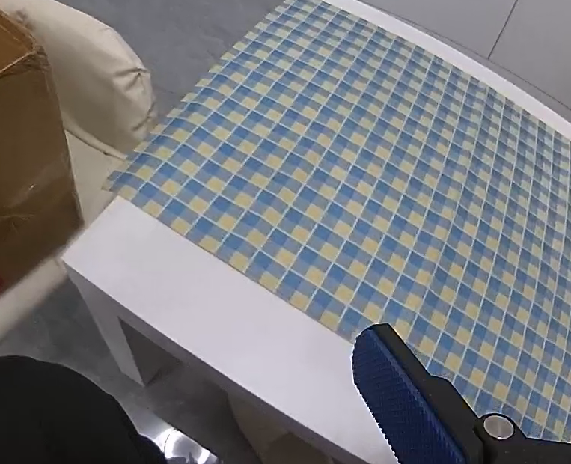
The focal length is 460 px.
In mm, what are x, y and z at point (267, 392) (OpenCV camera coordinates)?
(-9, 120, 331)

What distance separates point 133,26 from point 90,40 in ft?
3.046

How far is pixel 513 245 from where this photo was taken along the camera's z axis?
44.9 centimetres

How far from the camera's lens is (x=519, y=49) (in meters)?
1.212

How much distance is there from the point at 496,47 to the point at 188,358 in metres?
1.340

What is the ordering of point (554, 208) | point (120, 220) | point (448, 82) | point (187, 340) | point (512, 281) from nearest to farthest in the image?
1. point (187, 340)
2. point (120, 220)
3. point (512, 281)
4. point (554, 208)
5. point (448, 82)

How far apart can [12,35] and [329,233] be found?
0.305 meters

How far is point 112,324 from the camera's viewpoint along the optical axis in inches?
17.13

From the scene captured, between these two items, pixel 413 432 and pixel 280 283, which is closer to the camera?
pixel 413 432

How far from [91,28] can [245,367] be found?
1.128 feet

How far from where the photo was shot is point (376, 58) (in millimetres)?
552

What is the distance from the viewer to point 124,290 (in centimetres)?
34.5

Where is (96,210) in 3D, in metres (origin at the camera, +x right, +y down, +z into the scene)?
(-0.187, -0.020, 0.429)

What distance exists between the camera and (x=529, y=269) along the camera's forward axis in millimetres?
438

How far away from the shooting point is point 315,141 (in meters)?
0.458

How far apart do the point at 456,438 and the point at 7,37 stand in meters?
0.348

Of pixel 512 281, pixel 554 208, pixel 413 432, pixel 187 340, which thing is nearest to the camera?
pixel 413 432

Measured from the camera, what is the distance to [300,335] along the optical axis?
35.8cm

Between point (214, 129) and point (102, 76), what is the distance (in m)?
0.122

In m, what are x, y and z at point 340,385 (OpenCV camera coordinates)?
(0.047, 0.118, 0.344)

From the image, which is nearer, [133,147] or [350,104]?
[133,147]

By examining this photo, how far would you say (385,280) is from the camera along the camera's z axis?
0.397 meters

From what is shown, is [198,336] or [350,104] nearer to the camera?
[198,336]
